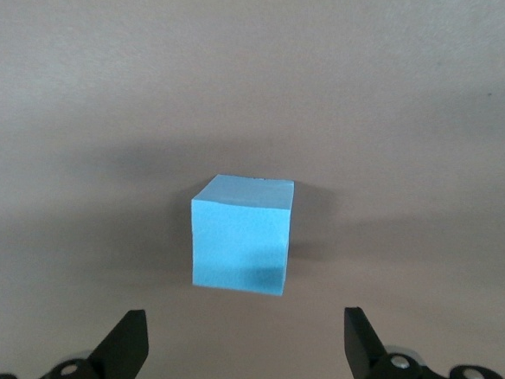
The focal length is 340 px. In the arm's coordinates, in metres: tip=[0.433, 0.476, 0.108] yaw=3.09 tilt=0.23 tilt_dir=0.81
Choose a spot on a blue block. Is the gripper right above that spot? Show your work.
Blue block: at (242, 235)
Spot straight below the gripper: (259, 275)
Gap right in the picture ~ -0.009 m
Gap up in the picture ~ 0.025 m
Picture right, in the arm's axes = (cos(yaw), sin(yaw)) = (cos(3.09), sin(3.09)) = (-0.999, 0.052)
Picture up, in the arm's axes = (-sin(yaw), cos(yaw)) = (-0.052, -0.999)
Move = gap right * picture right + gap up * picture up = -0.009 * (-0.999, 0.052) + 0.025 * (-0.052, -0.999) = (0.008, -0.025) m
Goal = tip + move = (0.433, 0.476) + (0.008, -0.025) = (0.441, 0.451) m
Distance to move = sqrt(0.008**2 + (-0.025)**2) = 0.026 m
Lined up (within 0.02 m)? 0.026 >= 0.02, so no
